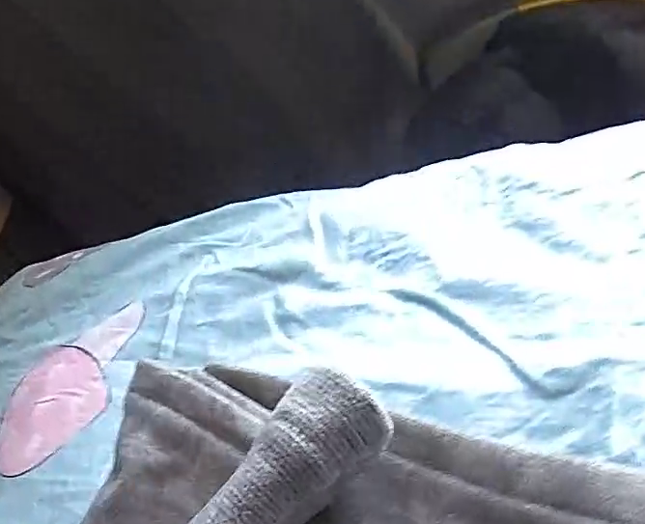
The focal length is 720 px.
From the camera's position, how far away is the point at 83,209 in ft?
5.17

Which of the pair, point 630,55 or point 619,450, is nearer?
point 619,450

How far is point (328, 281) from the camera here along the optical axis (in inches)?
13.21

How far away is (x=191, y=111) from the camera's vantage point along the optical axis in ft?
3.94

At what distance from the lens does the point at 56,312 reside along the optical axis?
1.686ft

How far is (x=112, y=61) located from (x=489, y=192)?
3.310 ft

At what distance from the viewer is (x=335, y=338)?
0.979ft

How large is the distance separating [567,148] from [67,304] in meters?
0.37

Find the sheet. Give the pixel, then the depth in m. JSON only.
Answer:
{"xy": [557, 312], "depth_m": 0.240}

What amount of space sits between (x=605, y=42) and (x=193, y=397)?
0.66m

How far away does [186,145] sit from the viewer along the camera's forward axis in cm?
127.8

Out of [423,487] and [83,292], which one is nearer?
[423,487]

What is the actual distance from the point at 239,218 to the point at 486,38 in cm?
55.4

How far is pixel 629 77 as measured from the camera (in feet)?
2.29

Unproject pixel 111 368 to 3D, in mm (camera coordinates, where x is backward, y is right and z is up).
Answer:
(-404, -122, -61)

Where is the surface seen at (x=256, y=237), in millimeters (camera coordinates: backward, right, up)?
(-416, -38, 14)

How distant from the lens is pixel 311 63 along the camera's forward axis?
3.251 feet

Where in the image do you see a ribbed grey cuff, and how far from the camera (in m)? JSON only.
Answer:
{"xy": [292, 466], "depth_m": 0.136}

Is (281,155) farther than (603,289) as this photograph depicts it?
Yes
